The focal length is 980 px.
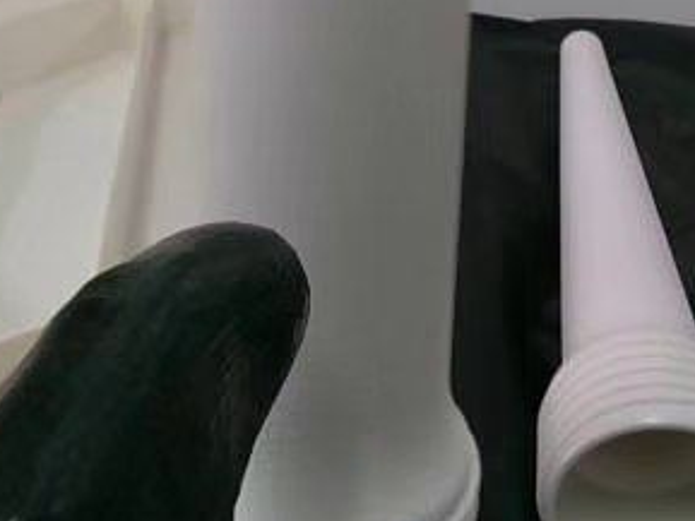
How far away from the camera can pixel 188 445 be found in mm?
72

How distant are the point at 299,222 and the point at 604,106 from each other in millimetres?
255

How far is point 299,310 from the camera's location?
101 mm

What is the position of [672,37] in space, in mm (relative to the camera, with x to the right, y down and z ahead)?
(195, -135, 549)

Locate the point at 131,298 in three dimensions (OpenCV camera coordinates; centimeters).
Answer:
(-1.6, 0.3, 7.8)

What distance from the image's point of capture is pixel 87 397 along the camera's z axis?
0.07 meters

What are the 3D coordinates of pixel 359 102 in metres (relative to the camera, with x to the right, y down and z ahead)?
(0.002, -0.019, 0.114)

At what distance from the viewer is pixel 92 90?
40.5 centimetres

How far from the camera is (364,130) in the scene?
0.380 feet

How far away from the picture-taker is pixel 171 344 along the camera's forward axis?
0.07m

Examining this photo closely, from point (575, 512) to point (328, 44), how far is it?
11.6cm

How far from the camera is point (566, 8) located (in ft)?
1.90

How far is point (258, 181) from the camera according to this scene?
118 mm

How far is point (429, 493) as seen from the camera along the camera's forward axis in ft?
0.45
